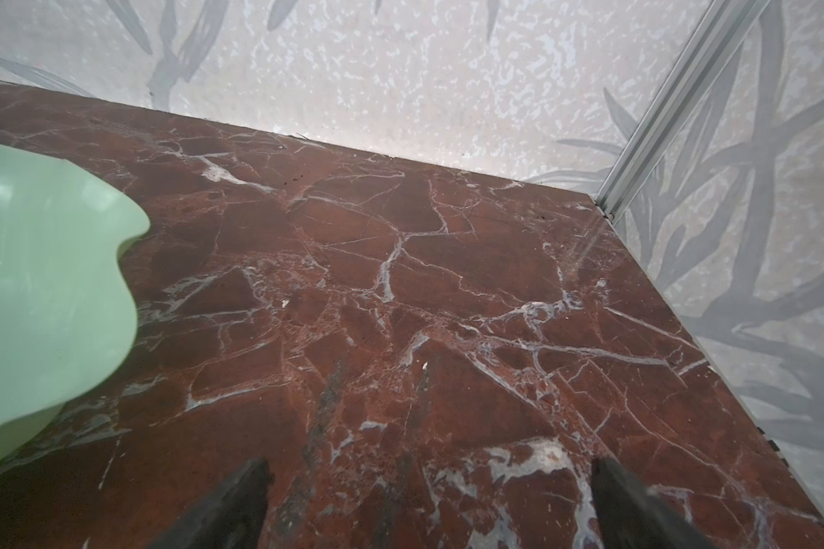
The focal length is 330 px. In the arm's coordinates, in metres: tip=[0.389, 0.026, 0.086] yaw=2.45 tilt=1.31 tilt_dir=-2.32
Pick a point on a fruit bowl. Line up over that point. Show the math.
Fruit bowl: pixel (57, 226)
Spot straight below the gripper: (388, 542)
Gap right in the picture ≈ -0.184 m
Gap up in the picture ≈ 0.108 m
Picture right, in the arm's axes = (cos(yaw), sin(yaw)) = (cos(2.45), sin(2.45)) = (-0.770, 0.638)
Picture up, in the arm's axes = (-sin(yaw), cos(yaw)) = (-0.638, -0.770)
Move = gap right * picture right + gap up * picture up = -0.184 * (-0.770, 0.638) + 0.108 * (-0.638, -0.770) = (0.073, -0.201) m
Goal = tip + move = (0.389, 0.026) + (0.073, -0.201) = (0.462, -0.175) m
Length of the move = sqrt(0.073^2 + (-0.201)^2) = 0.214 m
Lined up already (within 0.02 m)? 0.214 >= 0.02, so no
